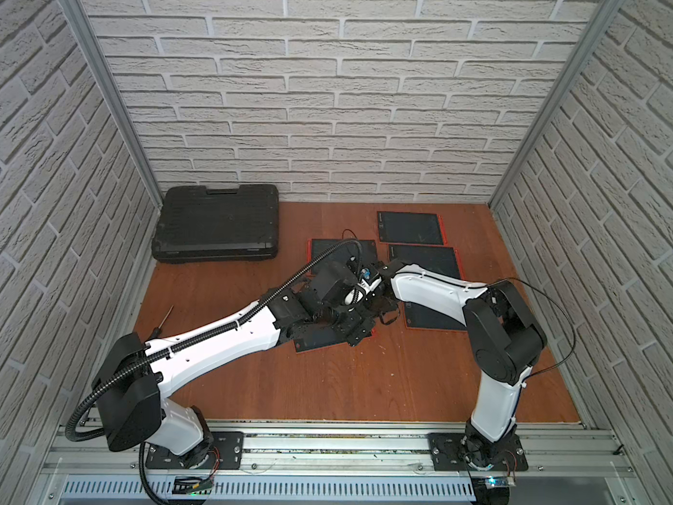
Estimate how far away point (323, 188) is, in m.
1.233
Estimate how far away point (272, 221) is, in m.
1.081
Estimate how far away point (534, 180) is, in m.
1.059
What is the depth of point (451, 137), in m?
1.074
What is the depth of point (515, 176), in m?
1.134
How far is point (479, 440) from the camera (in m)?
0.662
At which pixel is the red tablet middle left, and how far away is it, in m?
(347, 263), 0.814 m
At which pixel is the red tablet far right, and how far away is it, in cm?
(411, 227), 116.1 cm
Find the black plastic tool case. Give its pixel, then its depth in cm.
(194, 223), 106.9 cm
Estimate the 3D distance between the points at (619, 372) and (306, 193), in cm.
95.3
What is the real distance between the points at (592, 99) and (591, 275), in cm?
42.4
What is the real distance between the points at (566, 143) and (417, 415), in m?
0.796
